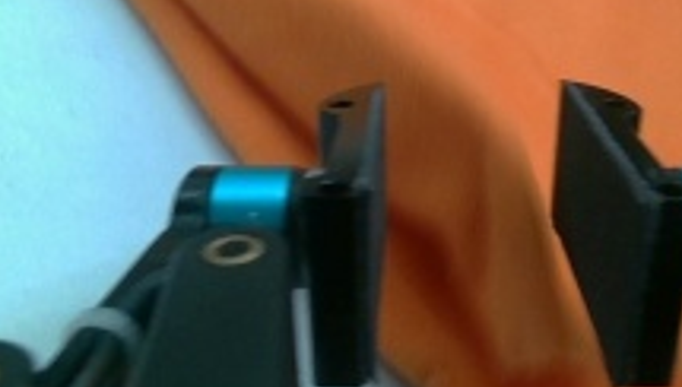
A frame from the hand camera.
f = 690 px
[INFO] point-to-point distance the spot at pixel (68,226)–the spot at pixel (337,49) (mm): 63
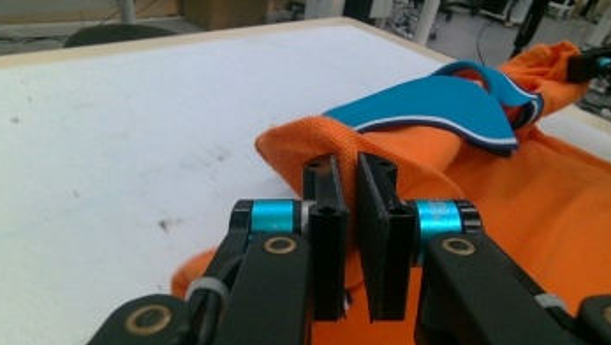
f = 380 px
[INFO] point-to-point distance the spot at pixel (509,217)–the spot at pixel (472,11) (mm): 4104
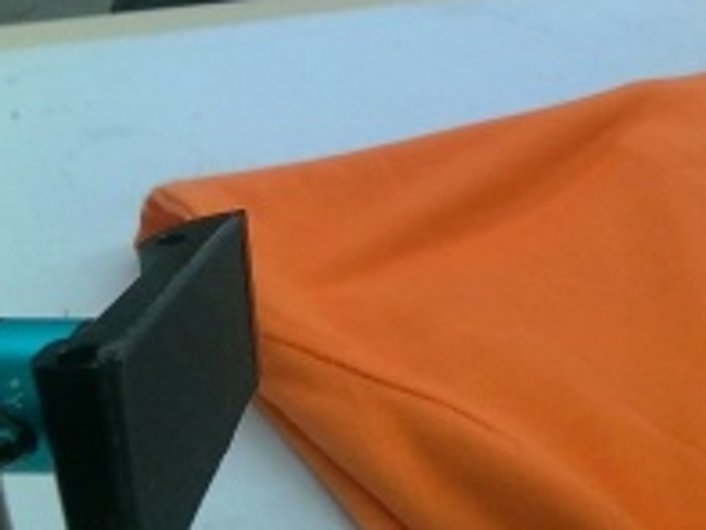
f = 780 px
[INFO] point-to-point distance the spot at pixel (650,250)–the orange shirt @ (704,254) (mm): 24
